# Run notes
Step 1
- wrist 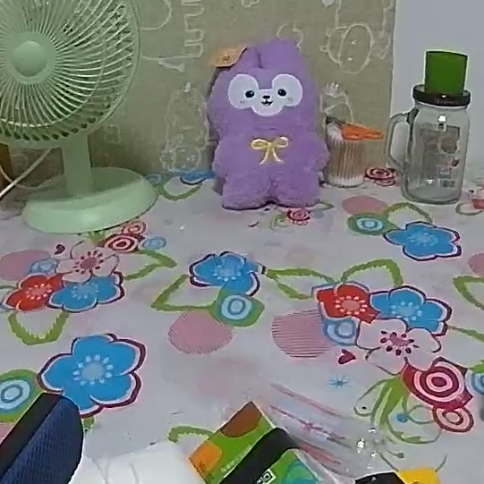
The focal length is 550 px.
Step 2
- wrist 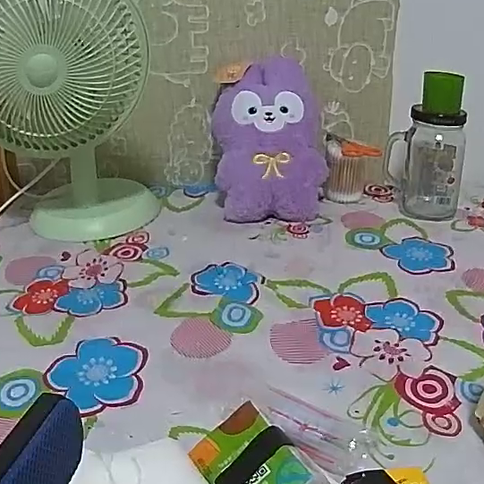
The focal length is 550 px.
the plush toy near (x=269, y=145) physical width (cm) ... 13.7
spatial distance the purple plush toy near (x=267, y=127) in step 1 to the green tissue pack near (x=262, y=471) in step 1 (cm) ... 44.5
